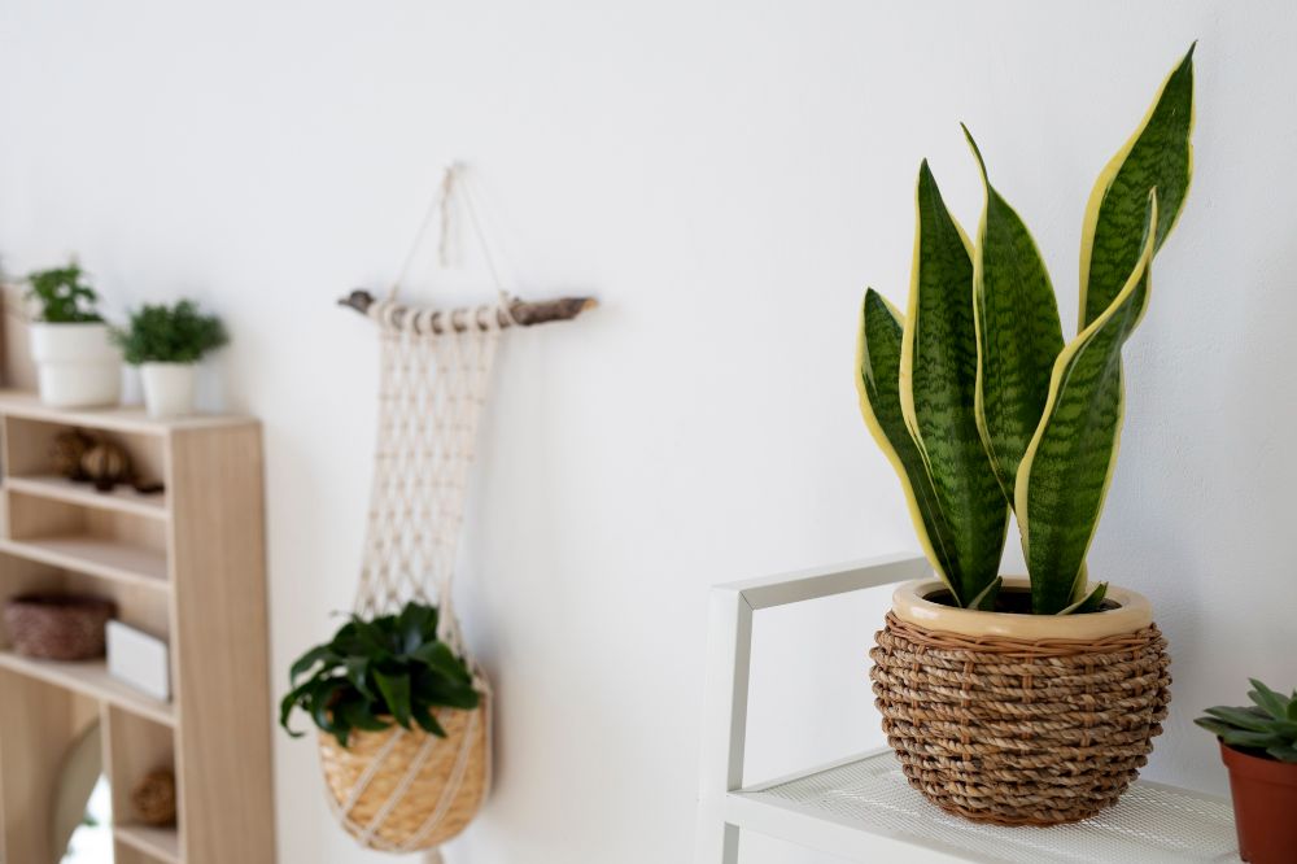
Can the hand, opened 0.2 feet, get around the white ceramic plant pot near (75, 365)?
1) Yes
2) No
2
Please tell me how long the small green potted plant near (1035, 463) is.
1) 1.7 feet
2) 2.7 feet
1
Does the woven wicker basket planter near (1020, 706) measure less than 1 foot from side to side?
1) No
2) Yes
2
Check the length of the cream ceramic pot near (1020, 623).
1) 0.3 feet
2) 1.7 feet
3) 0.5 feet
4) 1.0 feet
3
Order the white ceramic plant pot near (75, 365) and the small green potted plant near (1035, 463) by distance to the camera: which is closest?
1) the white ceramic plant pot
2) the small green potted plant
2
